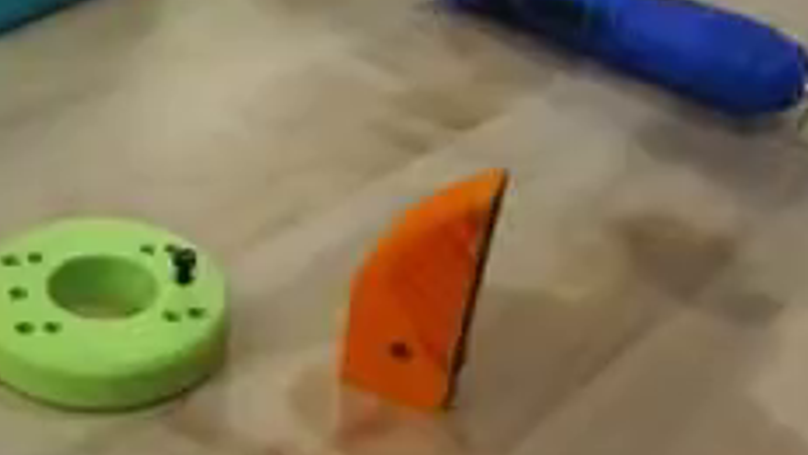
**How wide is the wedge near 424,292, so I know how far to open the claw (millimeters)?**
Approximately 39 mm.

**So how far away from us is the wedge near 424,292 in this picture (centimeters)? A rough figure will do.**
Approximately 41 cm.

